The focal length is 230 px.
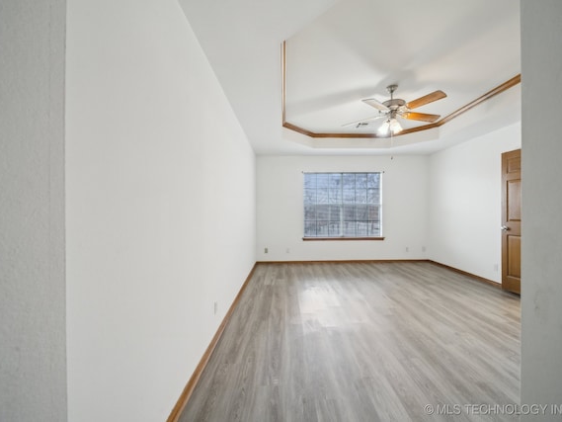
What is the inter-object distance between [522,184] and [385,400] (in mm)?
1417

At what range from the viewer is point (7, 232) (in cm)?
45

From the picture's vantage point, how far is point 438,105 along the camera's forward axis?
3311 millimetres

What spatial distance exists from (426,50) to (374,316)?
8.78ft

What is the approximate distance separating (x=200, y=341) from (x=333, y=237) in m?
3.94

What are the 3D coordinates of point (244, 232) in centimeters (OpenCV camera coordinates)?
(-56, 34, 365)

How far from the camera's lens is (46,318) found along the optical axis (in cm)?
50

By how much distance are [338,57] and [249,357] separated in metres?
2.77

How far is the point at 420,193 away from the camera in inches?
204

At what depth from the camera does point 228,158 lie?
8.47 ft

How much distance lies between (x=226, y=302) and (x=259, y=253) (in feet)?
8.78

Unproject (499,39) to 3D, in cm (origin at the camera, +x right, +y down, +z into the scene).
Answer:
(188, -148, 196)

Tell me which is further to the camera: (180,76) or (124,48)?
(180,76)

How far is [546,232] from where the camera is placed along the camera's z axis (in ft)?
2.16

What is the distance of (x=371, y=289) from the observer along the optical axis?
135 inches

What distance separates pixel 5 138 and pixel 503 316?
3798 mm

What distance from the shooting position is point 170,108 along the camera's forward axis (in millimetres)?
1262

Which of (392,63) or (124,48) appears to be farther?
(392,63)

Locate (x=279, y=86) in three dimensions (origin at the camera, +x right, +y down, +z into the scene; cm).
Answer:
(-1, -119, 224)

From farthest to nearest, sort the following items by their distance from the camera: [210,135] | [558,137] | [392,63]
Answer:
[392,63]
[210,135]
[558,137]

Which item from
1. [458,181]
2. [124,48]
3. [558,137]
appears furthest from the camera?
[458,181]

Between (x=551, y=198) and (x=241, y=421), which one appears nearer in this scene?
(x=551, y=198)

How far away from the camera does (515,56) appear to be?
2.20 meters
